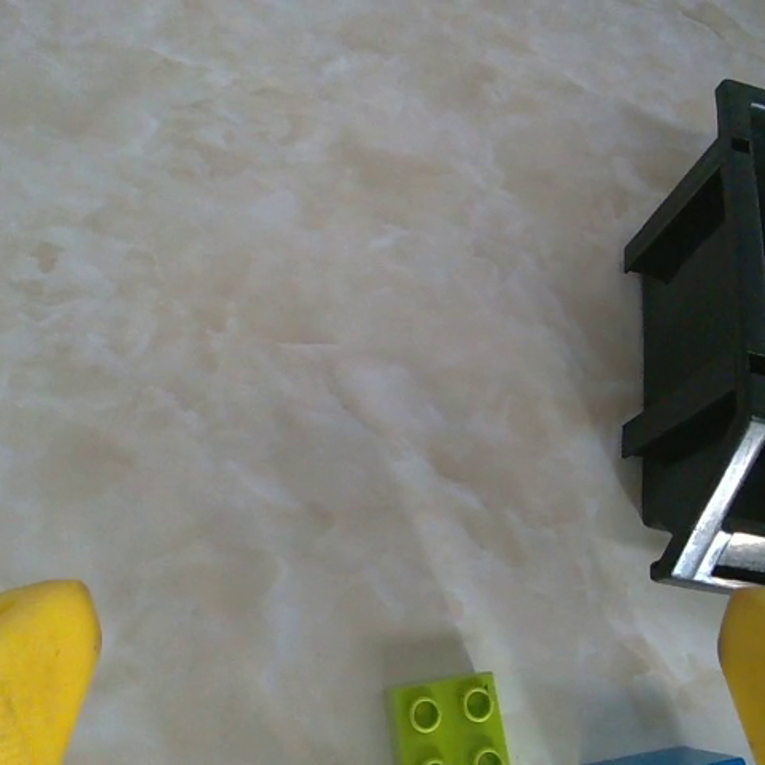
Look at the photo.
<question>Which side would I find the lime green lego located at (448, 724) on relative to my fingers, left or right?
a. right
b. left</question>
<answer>a.</answer>
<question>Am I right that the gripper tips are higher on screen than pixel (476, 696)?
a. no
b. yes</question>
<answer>b.</answer>
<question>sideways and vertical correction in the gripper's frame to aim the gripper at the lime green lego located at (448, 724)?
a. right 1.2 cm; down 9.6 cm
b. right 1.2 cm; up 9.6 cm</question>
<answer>a.</answer>
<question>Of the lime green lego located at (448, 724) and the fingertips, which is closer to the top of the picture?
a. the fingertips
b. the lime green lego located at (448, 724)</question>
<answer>a.</answer>
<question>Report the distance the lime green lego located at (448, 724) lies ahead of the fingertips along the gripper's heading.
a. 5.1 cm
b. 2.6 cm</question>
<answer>a.</answer>
